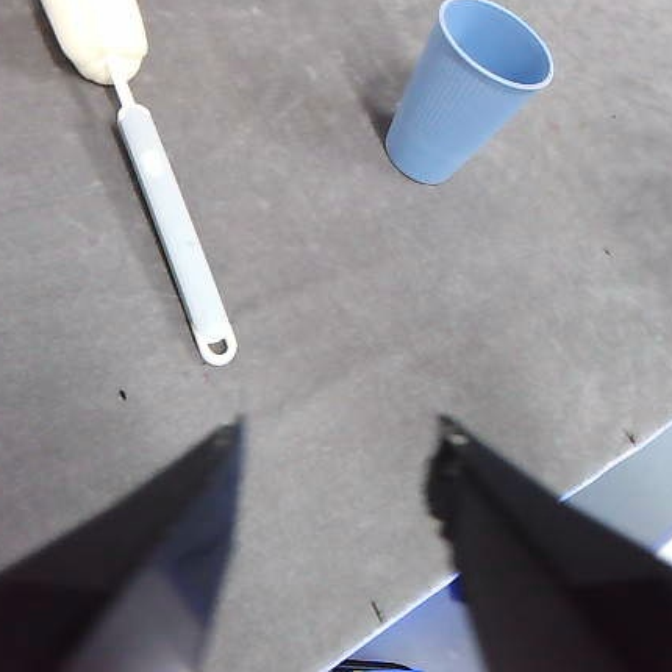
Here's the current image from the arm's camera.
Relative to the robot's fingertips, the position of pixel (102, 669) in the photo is lower.
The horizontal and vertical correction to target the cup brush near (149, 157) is 11.0 cm left and 0.5 cm up.
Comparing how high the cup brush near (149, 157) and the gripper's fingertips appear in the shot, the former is higher.
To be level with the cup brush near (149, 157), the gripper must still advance 30.3 cm.
